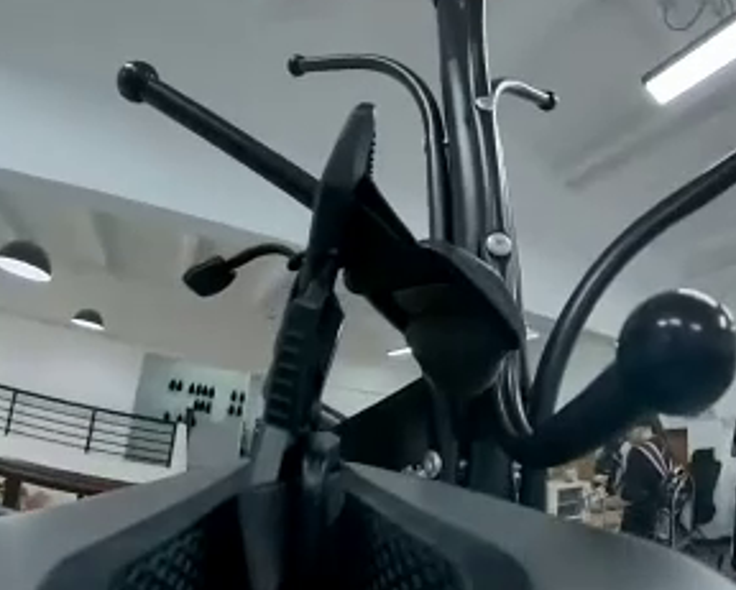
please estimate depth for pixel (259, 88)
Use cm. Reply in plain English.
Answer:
In this image, the depth of pixel (259, 88) is roughly 198.1 cm.
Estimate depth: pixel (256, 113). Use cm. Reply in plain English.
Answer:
The camera sees pixel (256, 113) at a depth of 191.6 cm.
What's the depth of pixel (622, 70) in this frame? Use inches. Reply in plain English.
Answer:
The z-distance from the camera to pixel (622, 70) is 87.0 in.
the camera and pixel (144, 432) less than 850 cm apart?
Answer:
yep
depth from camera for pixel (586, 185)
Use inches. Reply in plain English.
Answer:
Looking through the camera, pixel (586, 185) is about 127.4 in away.
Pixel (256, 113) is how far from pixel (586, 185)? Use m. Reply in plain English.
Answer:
The distance of pixel (586, 185) from pixel (256, 113) is about 2.874 m.
